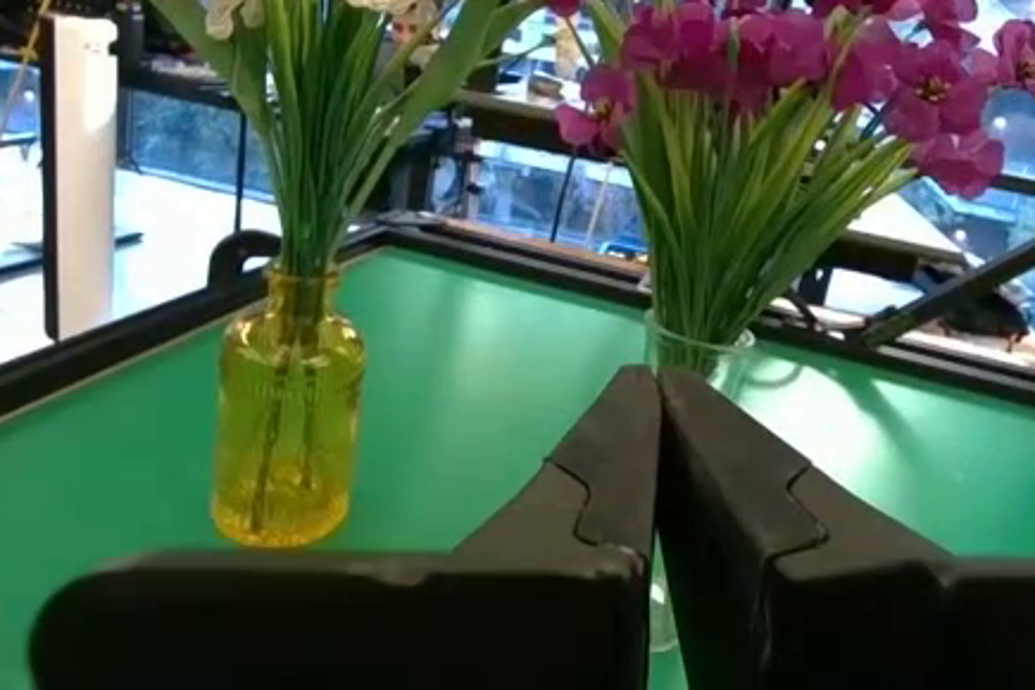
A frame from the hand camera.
Tap the yellow vase on its left side, camera view. Does the yellow vase end up farther or closer, relative to the dark bloom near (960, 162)?
1. farther 2. closer
=> 2.
Of the dark bloom and the yellow vase, how many sit further left in the photo than the yellow vase: none or one?
1. none 2. one
=> 1.
